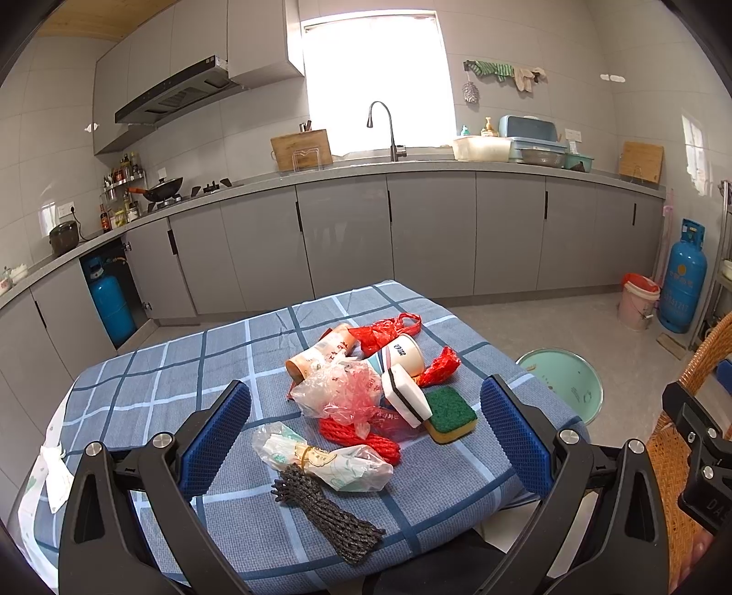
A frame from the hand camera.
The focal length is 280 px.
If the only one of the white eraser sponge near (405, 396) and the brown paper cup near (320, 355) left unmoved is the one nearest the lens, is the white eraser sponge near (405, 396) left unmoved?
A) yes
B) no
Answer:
A) yes
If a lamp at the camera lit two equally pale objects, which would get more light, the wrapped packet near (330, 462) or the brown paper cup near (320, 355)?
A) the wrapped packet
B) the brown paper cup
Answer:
A) the wrapped packet
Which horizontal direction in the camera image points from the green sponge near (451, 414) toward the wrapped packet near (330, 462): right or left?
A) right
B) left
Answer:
B) left
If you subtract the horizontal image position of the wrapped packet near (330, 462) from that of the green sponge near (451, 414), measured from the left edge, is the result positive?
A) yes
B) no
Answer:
A) yes
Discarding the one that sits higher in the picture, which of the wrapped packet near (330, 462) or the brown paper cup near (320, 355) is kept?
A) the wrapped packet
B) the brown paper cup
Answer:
A) the wrapped packet
